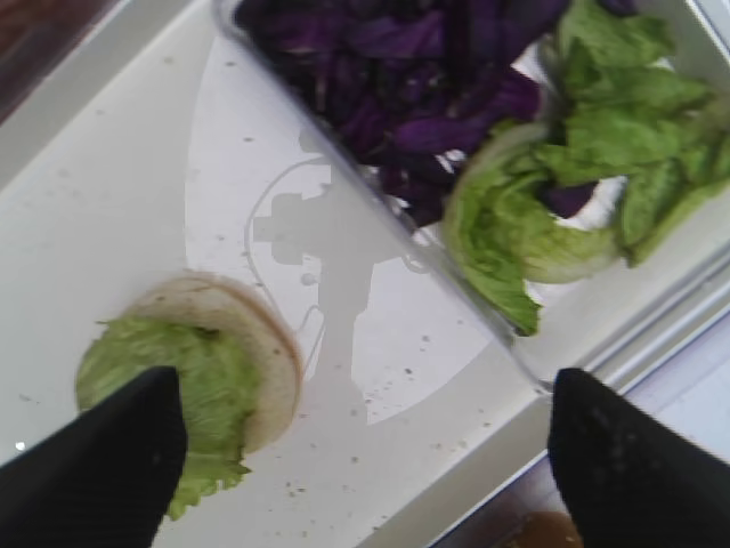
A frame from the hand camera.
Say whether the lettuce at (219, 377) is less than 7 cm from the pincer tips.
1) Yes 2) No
2
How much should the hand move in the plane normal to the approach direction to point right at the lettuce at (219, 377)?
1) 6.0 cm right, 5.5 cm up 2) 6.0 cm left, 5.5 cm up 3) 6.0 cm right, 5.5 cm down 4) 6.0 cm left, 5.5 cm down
4
